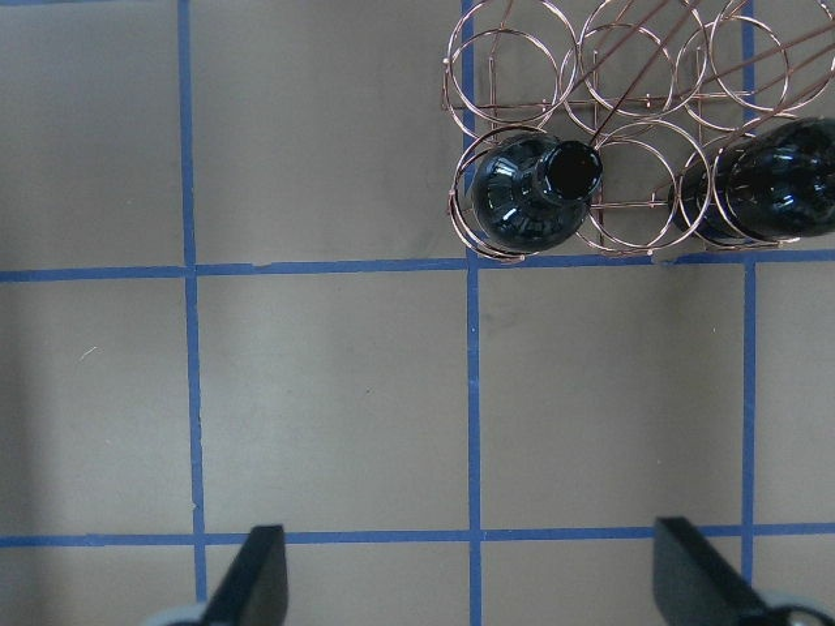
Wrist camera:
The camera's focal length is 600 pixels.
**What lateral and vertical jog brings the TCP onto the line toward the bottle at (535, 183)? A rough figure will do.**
Right by 0.04 m, up by 0.11 m.

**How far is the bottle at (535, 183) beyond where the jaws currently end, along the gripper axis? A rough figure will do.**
About 0.13 m.

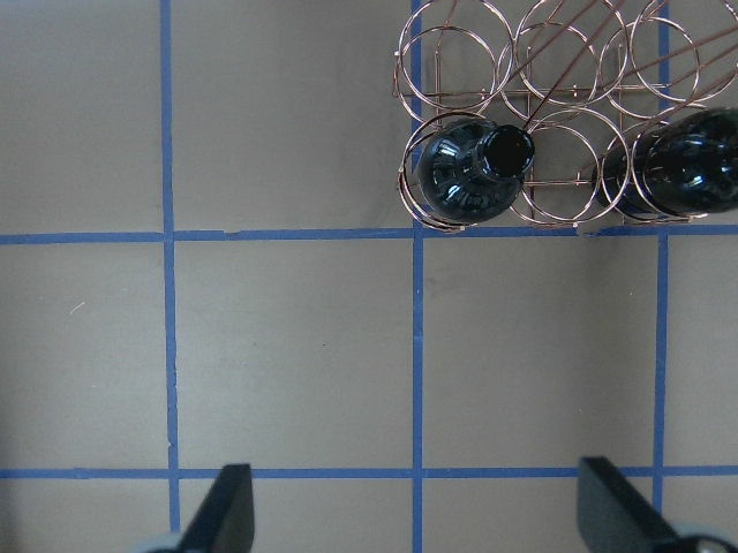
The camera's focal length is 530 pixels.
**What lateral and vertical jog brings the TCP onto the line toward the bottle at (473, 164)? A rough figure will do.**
Right by 0.04 m, up by 0.11 m.

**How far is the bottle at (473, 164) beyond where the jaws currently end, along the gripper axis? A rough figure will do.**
About 0.14 m.

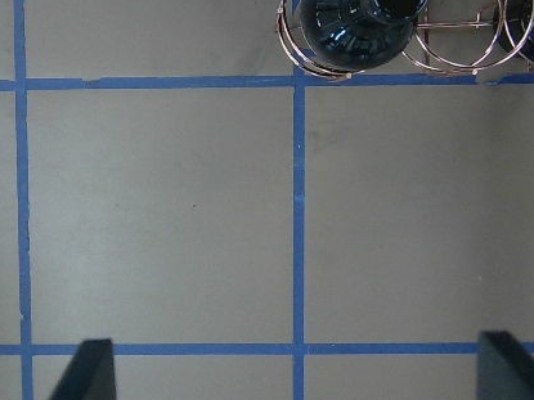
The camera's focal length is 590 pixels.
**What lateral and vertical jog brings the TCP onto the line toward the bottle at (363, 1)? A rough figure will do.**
Right by 0.04 m, up by 0.11 m.

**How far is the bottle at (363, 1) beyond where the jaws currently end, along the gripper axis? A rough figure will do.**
About 0.13 m.

